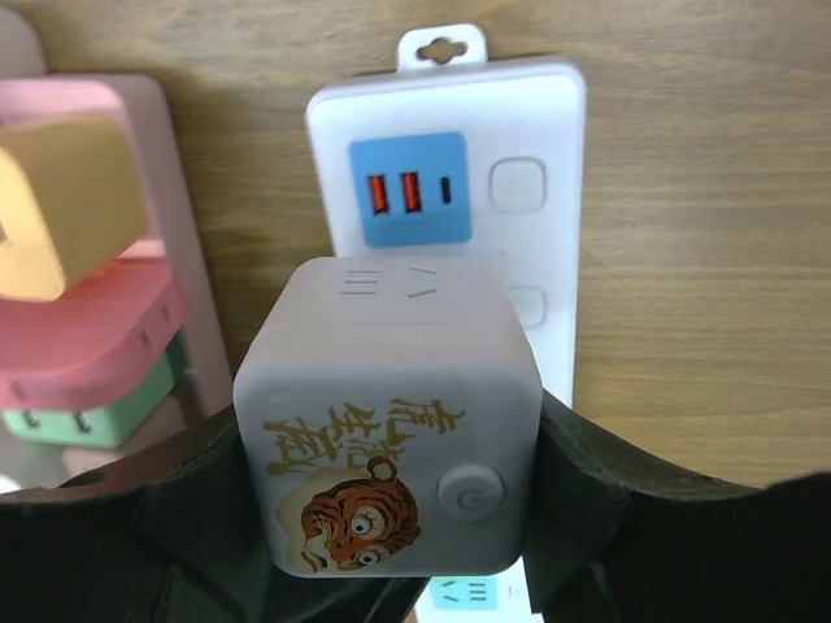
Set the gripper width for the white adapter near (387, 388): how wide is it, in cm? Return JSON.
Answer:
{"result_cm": 5.5}
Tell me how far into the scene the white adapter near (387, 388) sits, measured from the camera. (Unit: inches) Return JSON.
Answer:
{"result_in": 3.5}
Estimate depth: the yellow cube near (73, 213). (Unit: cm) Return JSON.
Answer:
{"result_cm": 13.4}
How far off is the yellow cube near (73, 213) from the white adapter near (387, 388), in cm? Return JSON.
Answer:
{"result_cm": 10.5}
